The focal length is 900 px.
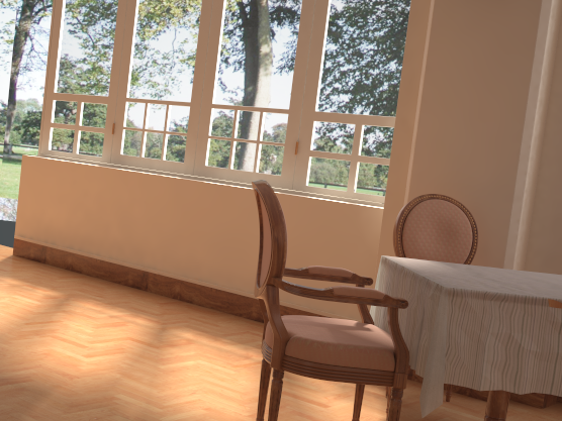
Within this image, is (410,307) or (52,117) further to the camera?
(52,117)

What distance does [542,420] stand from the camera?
13.2 feet

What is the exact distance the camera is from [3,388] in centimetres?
341

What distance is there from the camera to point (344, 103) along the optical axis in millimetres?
5348

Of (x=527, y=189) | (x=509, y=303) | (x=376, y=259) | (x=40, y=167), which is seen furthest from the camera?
(x=40, y=167)

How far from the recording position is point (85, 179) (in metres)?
6.47

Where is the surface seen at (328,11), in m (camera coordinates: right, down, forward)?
(0.28, -1.19, 5.43)

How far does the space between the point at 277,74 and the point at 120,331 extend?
1955 millimetres

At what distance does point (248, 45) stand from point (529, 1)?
6.92 feet

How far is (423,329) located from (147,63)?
3.94 m

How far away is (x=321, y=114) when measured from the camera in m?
5.43

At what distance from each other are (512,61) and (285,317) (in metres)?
1.74

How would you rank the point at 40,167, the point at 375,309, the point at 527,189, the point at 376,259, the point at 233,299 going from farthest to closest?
the point at 40,167 > the point at 233,299 > the point at 376,259 > the point at 527,189 > the point at 375,309

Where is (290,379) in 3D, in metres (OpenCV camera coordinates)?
(0.04, 0.78, 4.16)

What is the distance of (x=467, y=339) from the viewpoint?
2.83 meters

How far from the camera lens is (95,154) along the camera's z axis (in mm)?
6652

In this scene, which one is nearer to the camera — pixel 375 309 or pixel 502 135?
pixel 375 309

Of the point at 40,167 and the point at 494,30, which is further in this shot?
the point at 40,167

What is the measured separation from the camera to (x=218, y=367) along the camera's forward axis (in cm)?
419

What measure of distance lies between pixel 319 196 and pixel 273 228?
249cm

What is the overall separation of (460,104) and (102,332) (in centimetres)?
213

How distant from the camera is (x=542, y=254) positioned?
4249 millimetres

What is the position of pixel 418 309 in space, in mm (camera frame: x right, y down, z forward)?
(458, 331, 3024)
